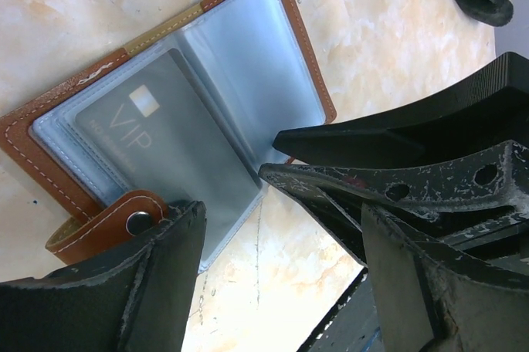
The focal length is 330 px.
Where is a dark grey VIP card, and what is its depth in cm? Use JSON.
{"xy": [148, 124], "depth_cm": 14.2}
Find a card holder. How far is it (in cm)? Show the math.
Pixel: (235, 43)
Opposite edges: (129, 43), (238, 227)
Size in pixels = sqrt((238 - 129)**2 + (227 - 43)**2) = 214 px
True size ~ 10.5 cm
Distance = focal length * true size / size in pixels = 330 * 10.5 / 214 = 16.2 cm
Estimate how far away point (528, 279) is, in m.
0.07
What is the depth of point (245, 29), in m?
0.17
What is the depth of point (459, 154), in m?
0.15
